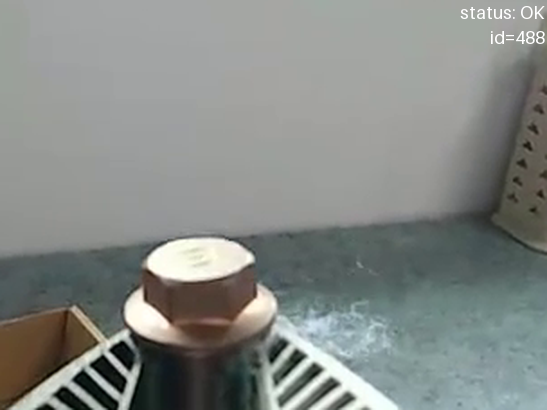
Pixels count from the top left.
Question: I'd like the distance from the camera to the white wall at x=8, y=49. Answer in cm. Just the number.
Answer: 47

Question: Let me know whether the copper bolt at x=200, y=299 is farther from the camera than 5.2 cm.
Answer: yes

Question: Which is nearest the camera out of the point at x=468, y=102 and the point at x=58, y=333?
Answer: point at x=58, y=333

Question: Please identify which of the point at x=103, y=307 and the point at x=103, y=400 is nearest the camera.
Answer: point at x=103, y=400

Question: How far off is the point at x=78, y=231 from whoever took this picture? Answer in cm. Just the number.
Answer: 55

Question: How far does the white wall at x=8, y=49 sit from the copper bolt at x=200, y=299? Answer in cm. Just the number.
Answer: 40

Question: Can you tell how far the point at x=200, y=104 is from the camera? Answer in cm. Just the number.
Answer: 55

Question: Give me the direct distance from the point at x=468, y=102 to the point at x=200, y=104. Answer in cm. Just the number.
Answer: 24

